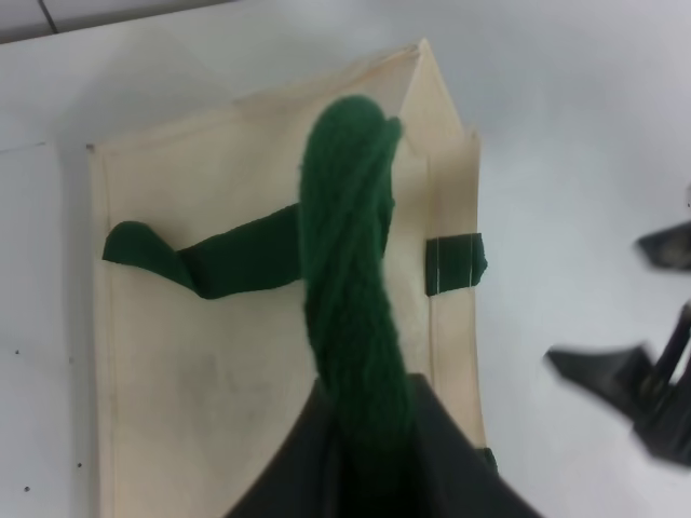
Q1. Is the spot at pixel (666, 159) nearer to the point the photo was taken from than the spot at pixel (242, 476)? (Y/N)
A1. N.

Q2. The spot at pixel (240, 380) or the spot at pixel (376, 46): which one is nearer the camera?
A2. spot at pixel (240, 380)

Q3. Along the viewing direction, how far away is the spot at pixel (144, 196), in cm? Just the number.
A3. 44.7

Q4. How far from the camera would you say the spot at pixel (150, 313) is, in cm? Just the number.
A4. 43.9

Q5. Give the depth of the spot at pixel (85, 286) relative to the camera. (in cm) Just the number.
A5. 44.4

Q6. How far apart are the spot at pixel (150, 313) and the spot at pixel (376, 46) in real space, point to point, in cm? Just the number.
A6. 25.2

